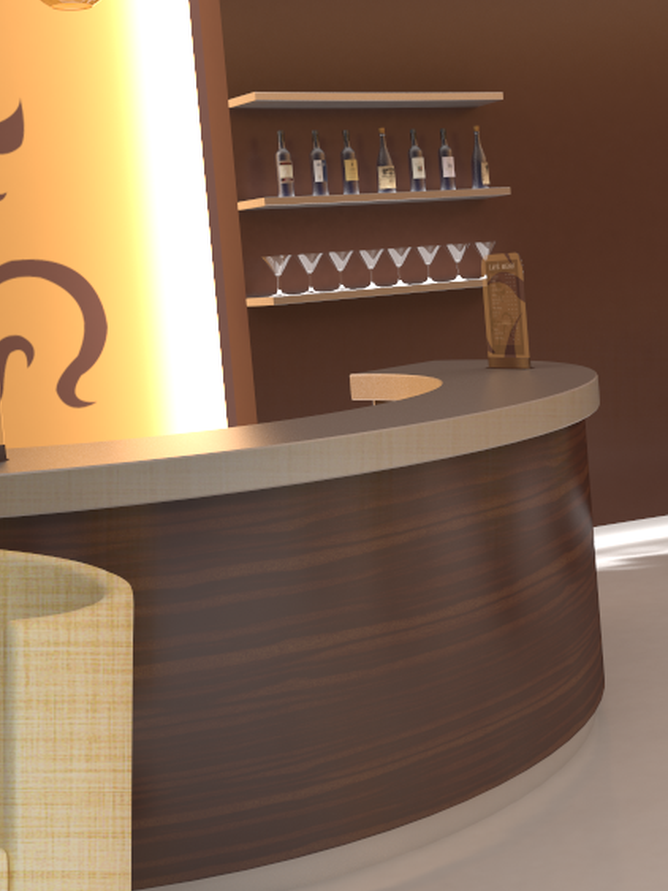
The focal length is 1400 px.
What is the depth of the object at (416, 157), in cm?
651.4
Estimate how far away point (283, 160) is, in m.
6.08
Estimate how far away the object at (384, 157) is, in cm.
643.3
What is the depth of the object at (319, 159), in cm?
622.8
